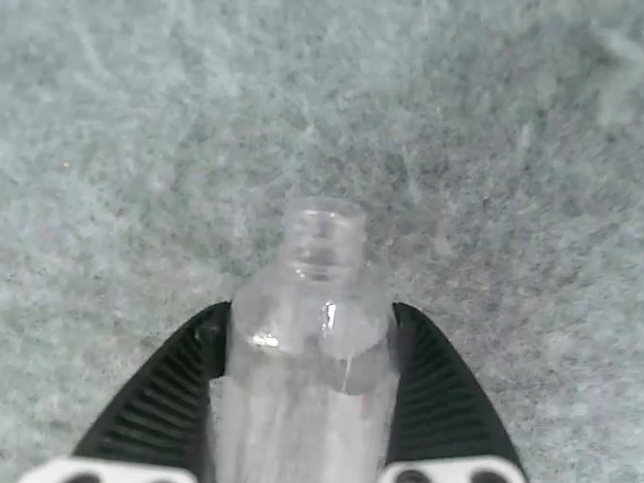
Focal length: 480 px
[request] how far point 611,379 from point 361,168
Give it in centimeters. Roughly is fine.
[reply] 10 cm.
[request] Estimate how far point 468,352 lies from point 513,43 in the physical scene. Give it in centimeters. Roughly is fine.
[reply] 9 cm.
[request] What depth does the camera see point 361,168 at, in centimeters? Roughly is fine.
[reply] 12 cm.
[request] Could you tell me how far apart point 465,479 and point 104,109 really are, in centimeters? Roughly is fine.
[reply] 11 cm.
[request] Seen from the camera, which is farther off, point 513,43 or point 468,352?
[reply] Point 468,352.
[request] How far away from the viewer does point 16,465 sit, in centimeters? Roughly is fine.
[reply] 16 cm.
